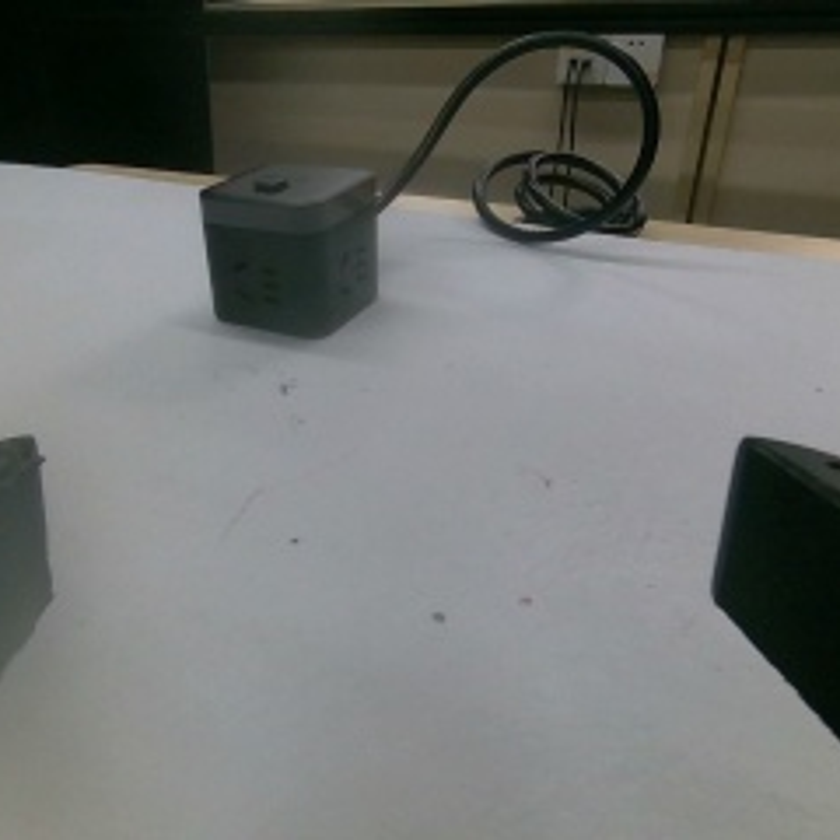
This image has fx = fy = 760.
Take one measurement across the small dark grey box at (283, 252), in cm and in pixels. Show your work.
Actual span ≈ 7.3 cm
Edges: (208, 252), (376, 252)
Apparent span = 376 - 208 = 168 px
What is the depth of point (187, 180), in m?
0.65
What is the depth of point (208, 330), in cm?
33.4
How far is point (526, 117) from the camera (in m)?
1.43
